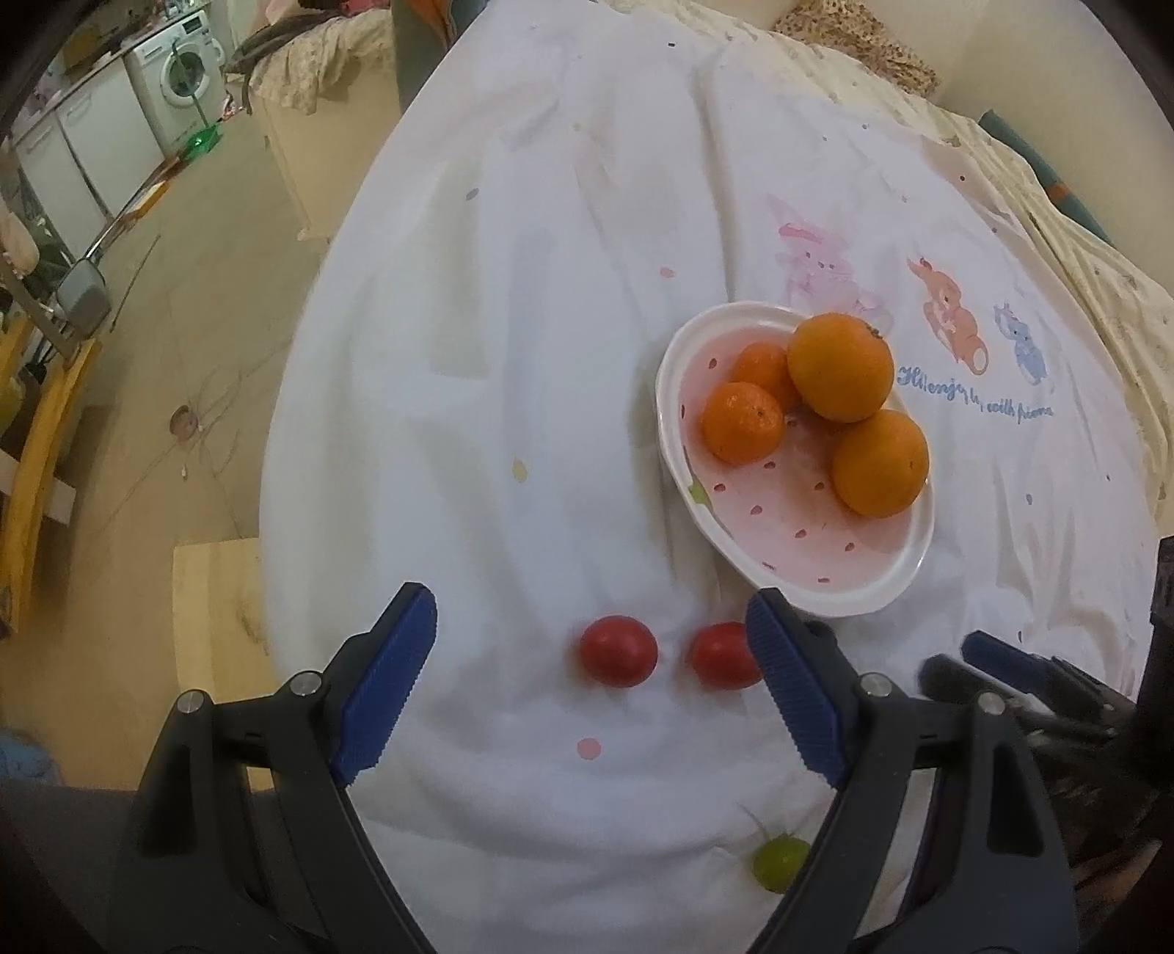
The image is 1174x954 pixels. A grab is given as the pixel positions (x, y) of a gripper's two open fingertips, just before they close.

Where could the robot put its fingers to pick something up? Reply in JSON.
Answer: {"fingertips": [[605, 709], [621, 594]]}

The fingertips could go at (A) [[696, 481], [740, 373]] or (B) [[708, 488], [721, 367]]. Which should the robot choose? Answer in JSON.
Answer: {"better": "B", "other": "blocked"}

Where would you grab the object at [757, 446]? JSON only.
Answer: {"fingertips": [[694, 382], [770, 478]]}

